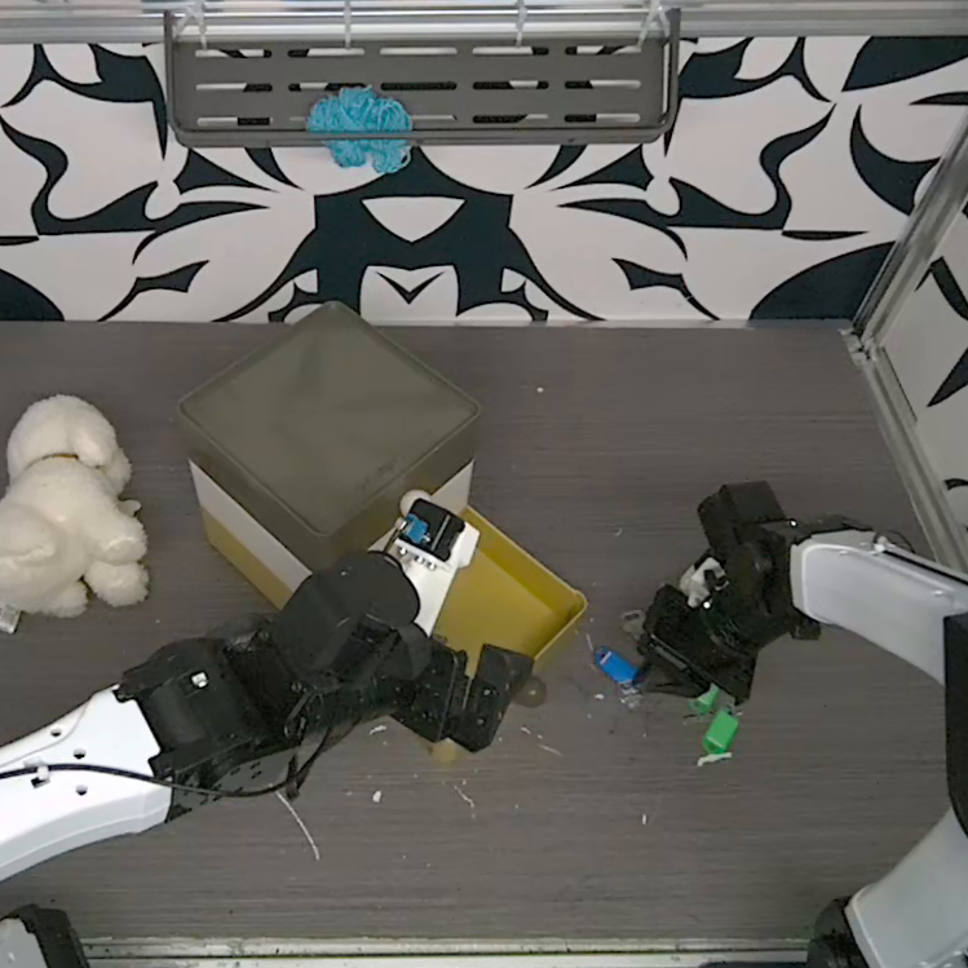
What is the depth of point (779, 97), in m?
1.032
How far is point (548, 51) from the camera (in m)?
0.961
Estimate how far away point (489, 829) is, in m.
0.852
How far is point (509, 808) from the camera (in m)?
0.866
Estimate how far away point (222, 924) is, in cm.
79.7
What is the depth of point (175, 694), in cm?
52.4
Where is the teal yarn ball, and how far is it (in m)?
(353, 107), 0.927 m
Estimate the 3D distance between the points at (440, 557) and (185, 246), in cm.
66.9
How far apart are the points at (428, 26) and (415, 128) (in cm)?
9.7
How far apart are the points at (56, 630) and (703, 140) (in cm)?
85.9
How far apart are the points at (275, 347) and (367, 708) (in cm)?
41.9
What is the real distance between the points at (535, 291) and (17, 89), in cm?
63.9
